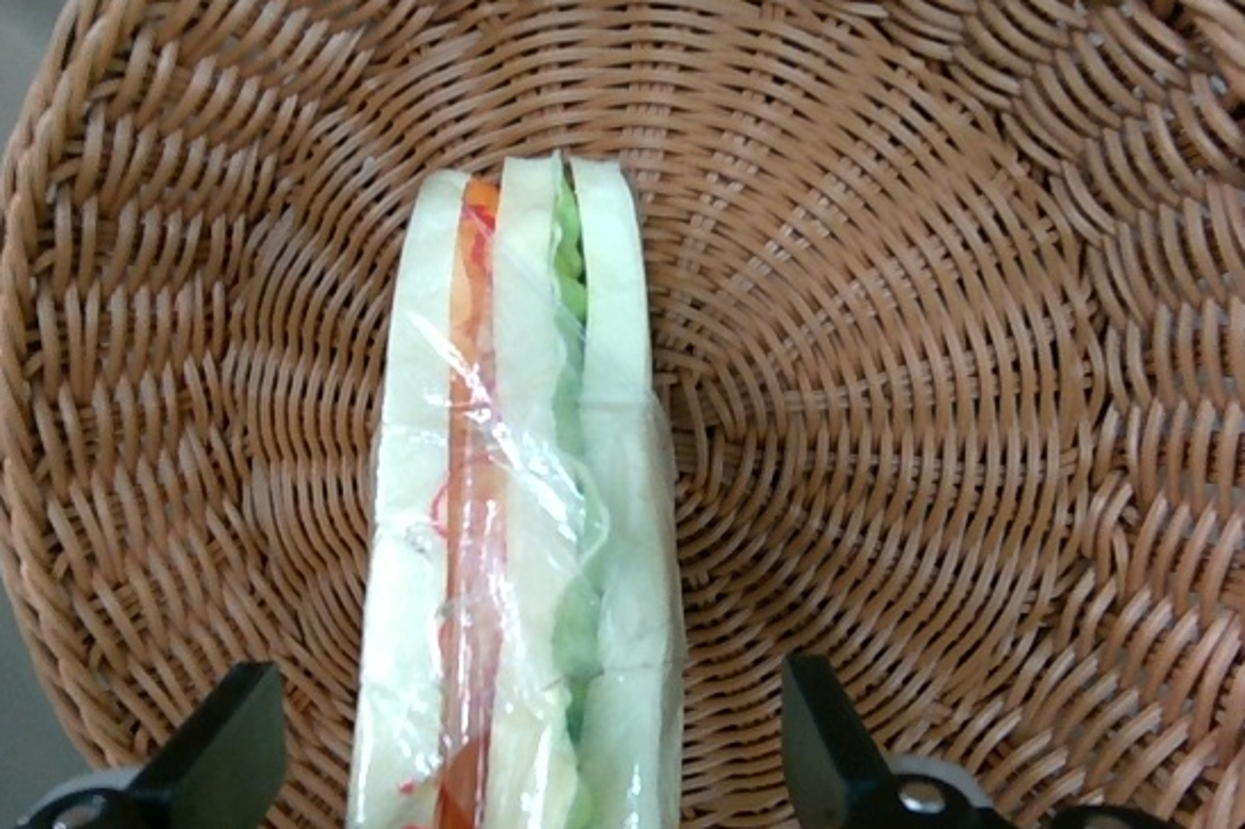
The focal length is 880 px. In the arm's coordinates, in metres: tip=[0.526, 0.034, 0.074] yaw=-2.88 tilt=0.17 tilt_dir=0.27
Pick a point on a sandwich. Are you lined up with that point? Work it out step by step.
Sandwich: pixel (514, 566)
Where the gripper would land: (525, 633)
Offset right in the image: about 0.002 m
Offset up in the image: about 0.020 m
Image right, in the arm's axes = (cos(yaw), sin(yaw)) = (cos(-2.88), sin(-2.88)) = (-0.966, -0.259)
Image up, in the arm's axes = (-sin(yaw), cos(yaw)) = (0.259, -0.966)
Move = offset right * image right + offset up * image up = 0.002 * (-0.966, -0.259) + 0.020 * (0.259, -0.966) = (0.003, -0.020) m
Goal = tip + move = (0.526, 0.034) + (0.003, -0.020) = (0.529, 0.014) m
Distance to move = sqrt(0.003^2 + (-0.020)^2) = 0.02022 m
Lined up (within 0.02 m)? 0.02022 >= 0.02, so no
